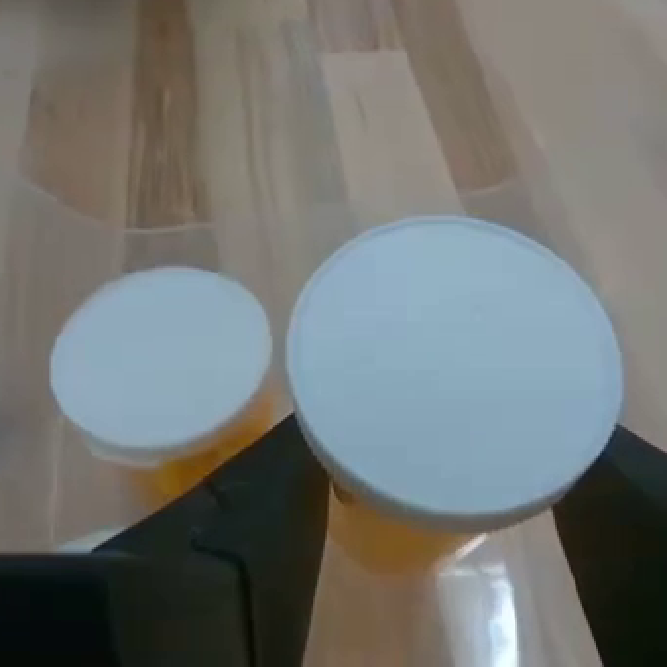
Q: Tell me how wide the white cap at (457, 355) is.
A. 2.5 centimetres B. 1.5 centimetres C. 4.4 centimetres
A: C
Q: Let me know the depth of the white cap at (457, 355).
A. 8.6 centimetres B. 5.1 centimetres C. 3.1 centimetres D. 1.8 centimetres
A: A
